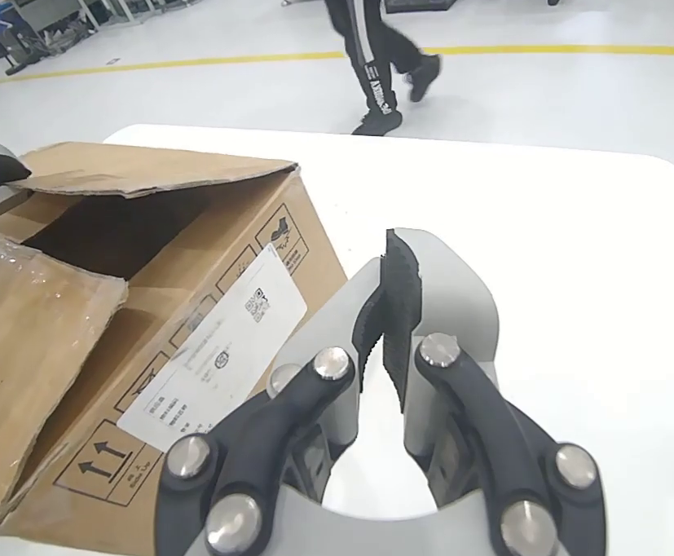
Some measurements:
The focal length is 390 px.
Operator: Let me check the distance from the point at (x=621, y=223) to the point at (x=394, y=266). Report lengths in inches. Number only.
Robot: 13.8
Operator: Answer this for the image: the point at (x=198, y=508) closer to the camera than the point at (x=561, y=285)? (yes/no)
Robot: Yes.
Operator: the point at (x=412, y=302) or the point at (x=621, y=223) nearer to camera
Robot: point at (x=412, y=302)
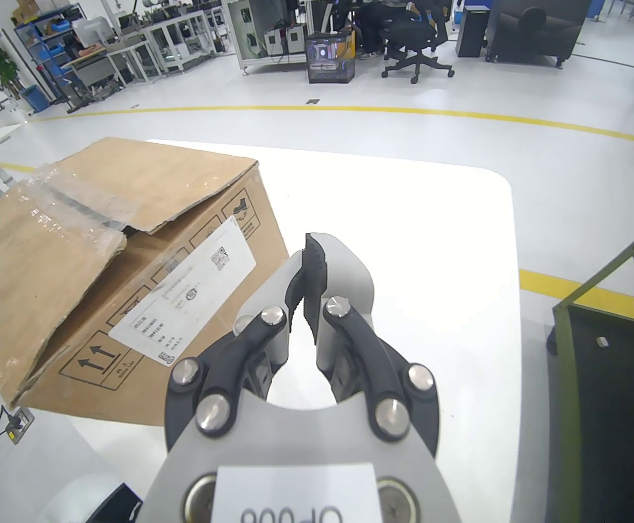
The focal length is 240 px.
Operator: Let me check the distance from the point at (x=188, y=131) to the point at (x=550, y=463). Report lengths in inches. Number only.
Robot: 120.7
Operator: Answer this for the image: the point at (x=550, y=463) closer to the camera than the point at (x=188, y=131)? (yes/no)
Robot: Yes.
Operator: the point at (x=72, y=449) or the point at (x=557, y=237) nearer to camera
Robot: point at (x=72, y=449)
